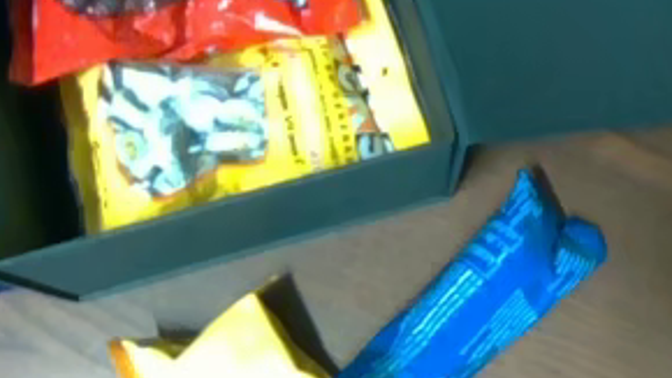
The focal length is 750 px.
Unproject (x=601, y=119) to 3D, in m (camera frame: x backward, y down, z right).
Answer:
(-0.356, -0.035, 0.132)

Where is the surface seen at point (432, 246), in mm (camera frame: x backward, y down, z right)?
(-355, 27, 47)

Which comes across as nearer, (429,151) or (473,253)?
(429,151)

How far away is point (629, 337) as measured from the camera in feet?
1.099

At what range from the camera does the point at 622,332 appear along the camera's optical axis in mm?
336

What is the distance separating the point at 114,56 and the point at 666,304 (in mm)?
270

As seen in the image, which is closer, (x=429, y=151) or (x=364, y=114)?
(x=429, y=151)

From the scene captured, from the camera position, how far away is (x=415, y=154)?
28.5 cm

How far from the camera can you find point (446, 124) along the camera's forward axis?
0.288 metres

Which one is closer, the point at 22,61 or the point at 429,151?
the point at 429,151

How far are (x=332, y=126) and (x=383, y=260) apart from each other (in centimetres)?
6.9

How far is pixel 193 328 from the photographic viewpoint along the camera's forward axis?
358 millimetres

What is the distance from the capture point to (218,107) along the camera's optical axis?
0.336 meters

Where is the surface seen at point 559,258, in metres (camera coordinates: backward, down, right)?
(-0.312, 0.030, 0.096)

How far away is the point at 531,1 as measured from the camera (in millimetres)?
378

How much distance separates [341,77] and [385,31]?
0.097 feet

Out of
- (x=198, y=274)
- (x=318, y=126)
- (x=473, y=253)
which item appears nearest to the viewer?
(x=473, y=253)

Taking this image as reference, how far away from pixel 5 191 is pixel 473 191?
0.642ft

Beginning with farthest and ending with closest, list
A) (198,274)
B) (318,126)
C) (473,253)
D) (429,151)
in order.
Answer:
1. (198,274)
2. (318,126)
3. (473,253)
4. (429,151)

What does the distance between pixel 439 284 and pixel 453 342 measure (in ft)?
0.085

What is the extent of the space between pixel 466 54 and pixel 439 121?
74 mm

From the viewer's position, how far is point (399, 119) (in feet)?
1.098

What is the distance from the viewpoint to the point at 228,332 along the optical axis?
32.1 centimetres
